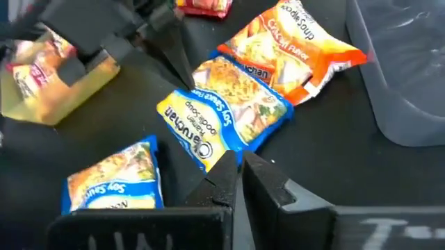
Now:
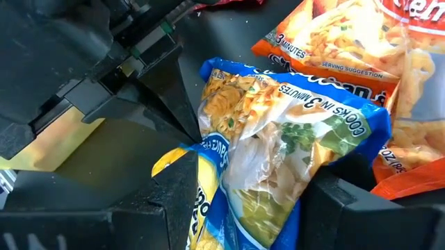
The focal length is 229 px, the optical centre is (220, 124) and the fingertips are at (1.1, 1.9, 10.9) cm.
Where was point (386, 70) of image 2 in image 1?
[272, 64]
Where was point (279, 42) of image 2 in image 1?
[231, 47]
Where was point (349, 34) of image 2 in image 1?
[260, 48]
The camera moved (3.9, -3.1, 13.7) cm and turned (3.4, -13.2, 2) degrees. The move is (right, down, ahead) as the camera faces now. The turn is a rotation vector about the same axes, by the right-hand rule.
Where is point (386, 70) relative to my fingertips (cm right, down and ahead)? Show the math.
Match in image 1: (272, 64)
Lens distortion: small
Corrected for the turn = (272, 64) rotated by (-3.4, 13.2, -2) degrees = (328, 71)
Parallax in x = 328 - 386 = -58 px
Pixels from centre = 328 - 220 = 108 px
Depth = (focal length * move right - pixels from centre * move ahead) / parallax = (229 * 3.9 - 108 * 13.7) / (-58) = (893.1 - 1479.6) / (-58) = -586.5 / (-58) = 10.1 cm
Right of the camera = (x - centre x) * depth / focal length = (386 - 220) * 10.1 / 229 = 7.3 cm
Down from the camera = (y - centre y) * depth / focal length = (70 - 124) * 10.1 / 229 = -2.4 cm
Offset = (right, down, depth) - fingertips = (7.3, -2.4, 10.1) - (1.1, 1.9, 10.9) = (6.2, -4.3, -0.8) cm
Would closing now pinch that exact spot? no
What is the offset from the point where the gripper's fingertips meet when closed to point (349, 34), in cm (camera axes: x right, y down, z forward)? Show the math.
Match in image 1: (260, 48)
Lens distortion: small
Corrected for the turn = (260, 48) rotated by (-3.4, 13.2, -2) degrees = (314, 56)
Parallax in x = 314 - 349 = -35 px
Pixels from centre = 314 - 220 = 94 px
Depth = (focal length * move right - pixels from centre * move ahead) / parallax = (229 * 3.9 - 94 * 13.7) / (-35) = (893.1 - 1287.8) / (-35) = -394.7 / (-35) = 11.3 cm
Right of the camera = (x - centre x) * depth / focal length = (349 - 220) * 11.3 / 229 = 6.4 cm
Down from the camera = (y - centre y) * depth / focal length = (34 - 124) * 11.3 / 229 = -4.4 cm
Offset = (right, down, depth) - fingertips = (6.4, -4.4, 11.3) - (1.1, 1.9, 10.9) = (5.3, -6.3, 0.4) cm
Would closing now pinch that exact spot? no
